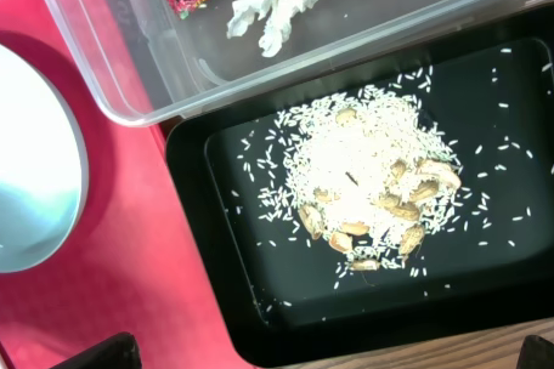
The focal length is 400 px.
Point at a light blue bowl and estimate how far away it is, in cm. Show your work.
Position in the image: (13, 151)
Edges: (15, 55), (15, 271)
Apparent size = 271 - 55 = 216 px
True size ≈ 17.0 cm
Depth = focal length · true size / apparent size = 400 · 17.0 / 216 = 31.5 cm
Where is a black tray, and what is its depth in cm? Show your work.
Position in the image: (497, 284)
Edges: (372, 60), (454, 333)
Apparent size = √((454 - 372)² + (333 - 60)²) = 285 px
True size ≈ 19.4 cm
Depth = focal length · true size / apparent size = 400 · 19.4 / 285 = 27.2 cm
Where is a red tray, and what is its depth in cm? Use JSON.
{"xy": [122, 280], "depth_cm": 33.1}
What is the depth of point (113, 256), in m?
0.327
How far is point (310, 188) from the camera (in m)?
0.288
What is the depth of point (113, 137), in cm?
30.2
